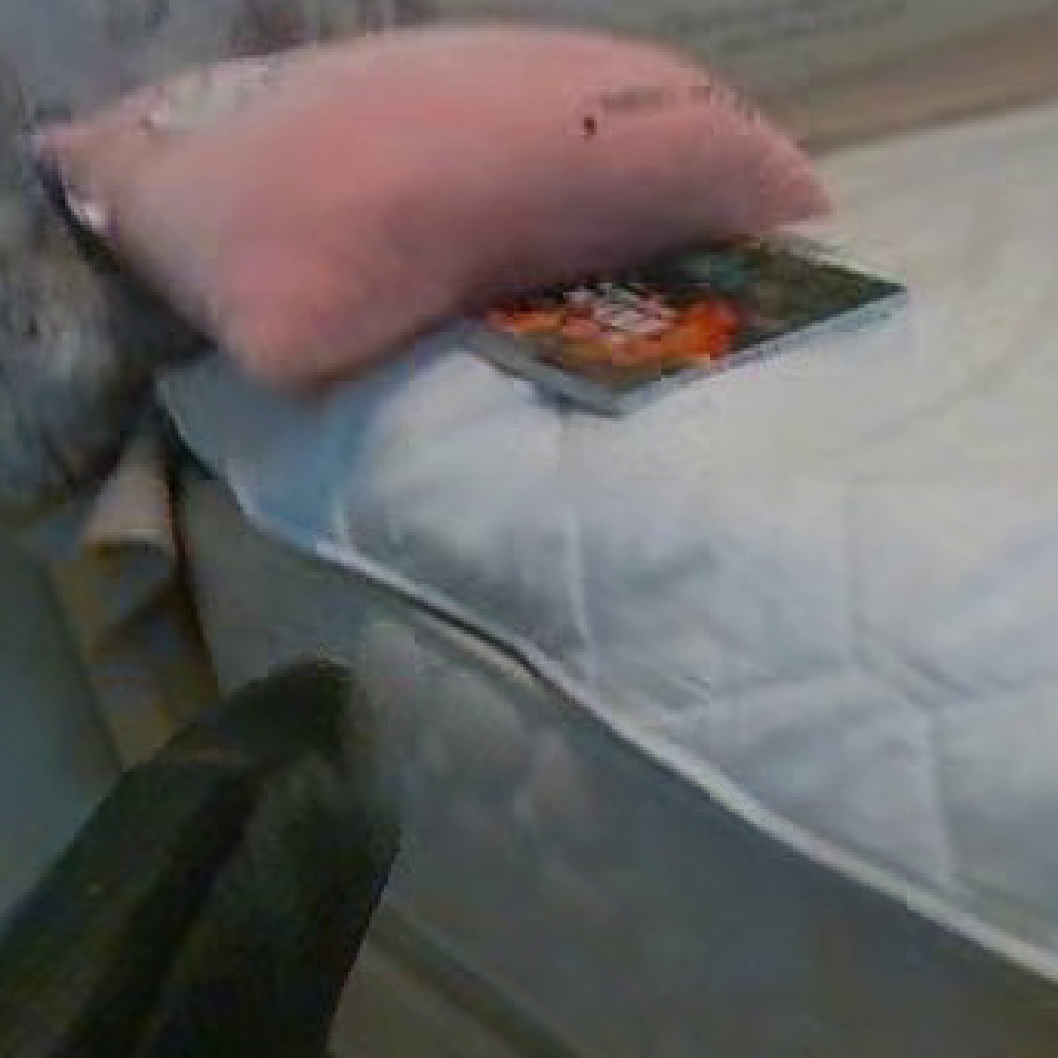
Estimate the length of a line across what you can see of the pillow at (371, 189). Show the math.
Actual size ≈ 33.2 cm
Endpoints: (135, 270), (709, 74)
Size in the image = √((709 - 135)² + (270 - 74)²) = 607 px
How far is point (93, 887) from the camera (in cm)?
6.7
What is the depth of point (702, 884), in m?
0.48
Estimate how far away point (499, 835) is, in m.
0.59
